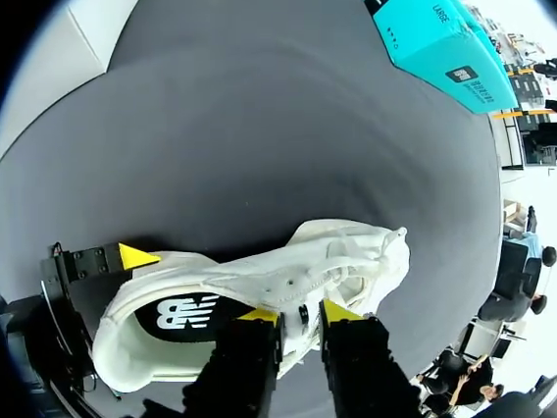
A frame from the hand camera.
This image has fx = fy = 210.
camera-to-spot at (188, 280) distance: 112 millimeters
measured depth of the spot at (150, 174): 162 millimeters
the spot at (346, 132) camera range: 214 millimeters
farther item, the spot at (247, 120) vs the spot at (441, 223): the spot at (441, 223)
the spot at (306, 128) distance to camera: 201 millimeters
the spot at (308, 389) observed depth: 216 millimeters
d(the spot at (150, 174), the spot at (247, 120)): 104 millimeters
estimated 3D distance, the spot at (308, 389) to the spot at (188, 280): 262 millimeters
